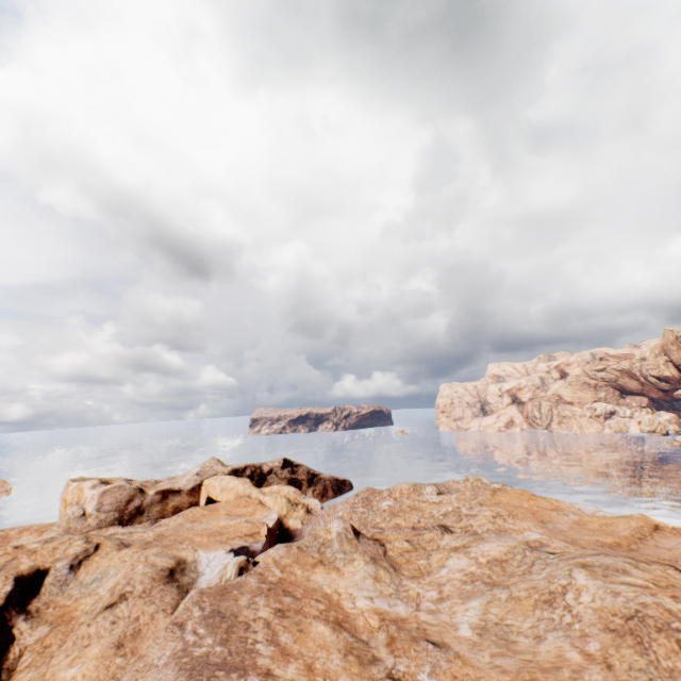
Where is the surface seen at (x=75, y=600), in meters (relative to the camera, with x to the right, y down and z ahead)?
(-18.21, 17.85, 23.36)

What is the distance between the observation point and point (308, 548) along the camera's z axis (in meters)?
25.1

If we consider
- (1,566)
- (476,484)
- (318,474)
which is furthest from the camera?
(318,474)

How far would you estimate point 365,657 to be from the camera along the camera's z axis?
15375mm

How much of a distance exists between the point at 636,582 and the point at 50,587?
36.6 meters

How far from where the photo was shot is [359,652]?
15.6 metres

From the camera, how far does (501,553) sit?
75.5ft

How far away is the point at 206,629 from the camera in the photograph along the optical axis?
1579 centimetres

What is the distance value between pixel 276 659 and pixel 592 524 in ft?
90.2

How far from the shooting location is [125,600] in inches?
781

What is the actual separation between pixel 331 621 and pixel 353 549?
7.07 m

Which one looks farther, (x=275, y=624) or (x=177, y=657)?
(x=275, y=624)

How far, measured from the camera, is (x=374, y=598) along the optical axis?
20047 mm

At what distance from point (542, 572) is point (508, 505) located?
11466mm

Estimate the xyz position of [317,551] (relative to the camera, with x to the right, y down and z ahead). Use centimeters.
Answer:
(-166, 1529, 2466)

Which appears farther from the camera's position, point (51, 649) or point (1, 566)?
point (1, 566)

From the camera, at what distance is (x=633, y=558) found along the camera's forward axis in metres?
19.4

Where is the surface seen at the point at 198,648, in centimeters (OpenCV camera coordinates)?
(-606, 1315, 1453)

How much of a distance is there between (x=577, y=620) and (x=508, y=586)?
4.11 meters

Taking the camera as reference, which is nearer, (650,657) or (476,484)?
(650,657)

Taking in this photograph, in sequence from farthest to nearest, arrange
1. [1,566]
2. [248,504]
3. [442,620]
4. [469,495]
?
[248,504] > [469,495] > [1,566] > [442,620]

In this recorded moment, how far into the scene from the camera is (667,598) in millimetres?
15188

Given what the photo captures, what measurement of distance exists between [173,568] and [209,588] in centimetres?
529
